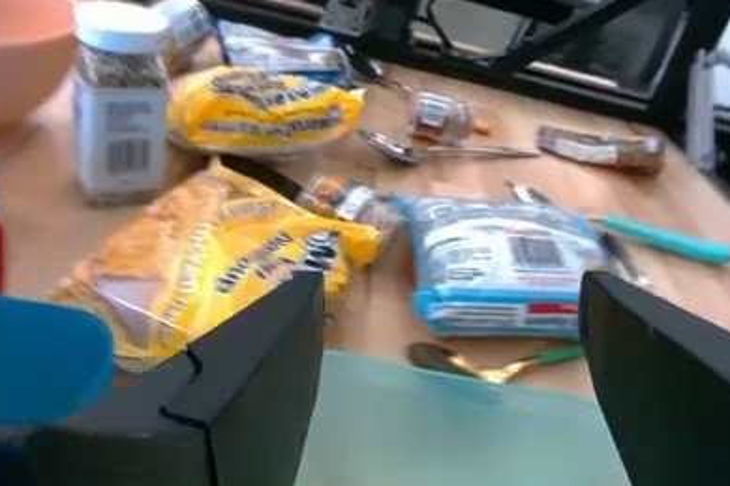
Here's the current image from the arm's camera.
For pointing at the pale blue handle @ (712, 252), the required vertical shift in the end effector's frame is down.
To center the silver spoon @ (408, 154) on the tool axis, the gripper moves 7 millimeters left and 88 millimeters down.
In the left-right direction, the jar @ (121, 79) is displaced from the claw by 157 millimeters left.
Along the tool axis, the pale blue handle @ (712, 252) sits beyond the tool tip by 334 millimeters.
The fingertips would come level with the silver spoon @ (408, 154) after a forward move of 383 millimeters.
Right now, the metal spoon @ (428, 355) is 210 millimeters from the gripper tips.
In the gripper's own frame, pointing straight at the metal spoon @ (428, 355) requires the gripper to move down.
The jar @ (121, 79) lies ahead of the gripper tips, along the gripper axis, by 217 millimeters.
